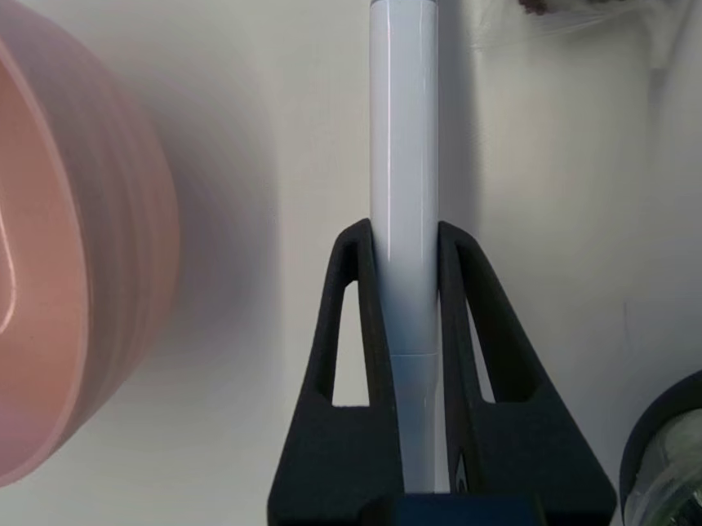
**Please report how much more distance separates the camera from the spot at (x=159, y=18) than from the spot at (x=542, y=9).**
by 5.8 cm

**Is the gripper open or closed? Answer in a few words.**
Closed around an object.

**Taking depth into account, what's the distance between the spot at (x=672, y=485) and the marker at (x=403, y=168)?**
My estimate is 8.8 cm.

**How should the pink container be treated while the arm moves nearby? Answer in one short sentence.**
Keep the arm clear of its rim so it doesn't get knocked over.

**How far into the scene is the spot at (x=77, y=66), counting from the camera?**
I'd estimate 13.6 cm.

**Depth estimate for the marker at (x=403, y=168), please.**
It's roughly 12.3 cm from the lens.

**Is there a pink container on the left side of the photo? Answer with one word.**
Yes

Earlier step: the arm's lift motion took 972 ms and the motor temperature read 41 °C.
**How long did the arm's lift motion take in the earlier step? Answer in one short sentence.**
The lift motion took 972 ms.

